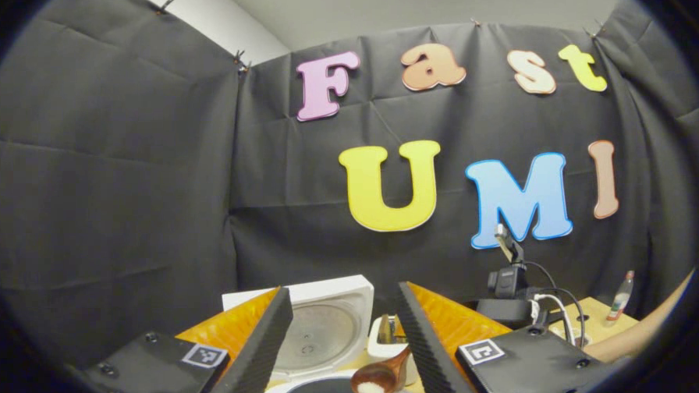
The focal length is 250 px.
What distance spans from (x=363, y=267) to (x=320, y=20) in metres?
2.570

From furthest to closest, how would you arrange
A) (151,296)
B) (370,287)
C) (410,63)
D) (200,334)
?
(410,63)
(151,296)
(370,287)
(200,334)

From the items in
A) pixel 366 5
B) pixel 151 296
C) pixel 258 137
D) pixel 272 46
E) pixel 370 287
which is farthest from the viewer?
pixel 272 46

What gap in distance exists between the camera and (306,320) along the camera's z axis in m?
0.368

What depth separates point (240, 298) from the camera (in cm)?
30.7

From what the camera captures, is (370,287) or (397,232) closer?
(370,287)

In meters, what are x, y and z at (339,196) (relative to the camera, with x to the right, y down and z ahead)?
(-0.034, 0.002, 0.877)

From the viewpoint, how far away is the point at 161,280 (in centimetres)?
62.3

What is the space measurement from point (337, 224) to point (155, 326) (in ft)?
2.598

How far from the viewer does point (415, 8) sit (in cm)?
169.2

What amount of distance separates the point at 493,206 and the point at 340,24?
2.466m

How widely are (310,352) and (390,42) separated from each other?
1.255 m

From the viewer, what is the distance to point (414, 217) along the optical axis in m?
0.795

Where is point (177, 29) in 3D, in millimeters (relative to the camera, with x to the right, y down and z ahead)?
(-756, -822, 653)

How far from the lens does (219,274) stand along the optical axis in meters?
0.870

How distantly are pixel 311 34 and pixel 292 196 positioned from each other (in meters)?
2.341

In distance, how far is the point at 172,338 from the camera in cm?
6.7

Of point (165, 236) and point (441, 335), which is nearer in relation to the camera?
point (441, 335)

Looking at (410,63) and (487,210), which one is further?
(410,63)

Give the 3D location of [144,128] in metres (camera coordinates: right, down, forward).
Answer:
(-0.701, -0.251, 0.611)

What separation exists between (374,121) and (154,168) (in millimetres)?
825

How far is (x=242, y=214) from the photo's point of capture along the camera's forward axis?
96.2 cm

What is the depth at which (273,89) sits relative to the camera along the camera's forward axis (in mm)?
1031
